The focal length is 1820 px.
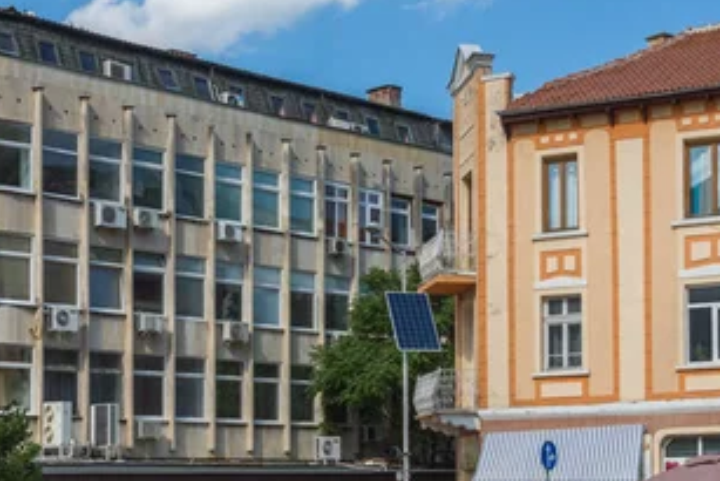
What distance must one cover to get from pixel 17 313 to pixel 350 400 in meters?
11.4

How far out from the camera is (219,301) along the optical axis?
53.8m

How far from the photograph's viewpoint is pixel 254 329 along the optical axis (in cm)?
5484

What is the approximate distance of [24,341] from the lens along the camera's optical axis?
157ft

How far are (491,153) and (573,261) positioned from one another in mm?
3316

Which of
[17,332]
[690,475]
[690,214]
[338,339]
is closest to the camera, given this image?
[690,475]

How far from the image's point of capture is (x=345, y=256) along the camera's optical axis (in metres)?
57.8

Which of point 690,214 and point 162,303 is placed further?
point 162,303

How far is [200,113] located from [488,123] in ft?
45.4

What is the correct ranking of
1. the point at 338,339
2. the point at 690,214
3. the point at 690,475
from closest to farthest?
the point at 690,475
the point at 690,214
the point at 338,339

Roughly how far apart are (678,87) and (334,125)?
20.8 meters

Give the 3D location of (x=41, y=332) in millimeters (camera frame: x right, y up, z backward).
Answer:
(-8414, -2413, -47944)

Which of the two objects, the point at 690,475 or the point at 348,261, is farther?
the point at 348,261

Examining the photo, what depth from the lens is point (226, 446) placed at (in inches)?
2104

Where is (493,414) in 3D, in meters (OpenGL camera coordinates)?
(3.03, -3.94, -41.23)

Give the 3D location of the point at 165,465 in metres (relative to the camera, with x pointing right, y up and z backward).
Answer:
(-5.25, -6.07, -48.92)

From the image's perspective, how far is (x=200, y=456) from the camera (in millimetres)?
52446

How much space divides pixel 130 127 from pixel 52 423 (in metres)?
9.00

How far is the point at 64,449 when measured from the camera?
4714cm

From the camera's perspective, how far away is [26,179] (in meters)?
48.4

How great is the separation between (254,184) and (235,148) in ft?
4.19

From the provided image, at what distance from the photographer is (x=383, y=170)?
195ft

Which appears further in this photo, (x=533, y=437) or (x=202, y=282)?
(x=202, y=282)
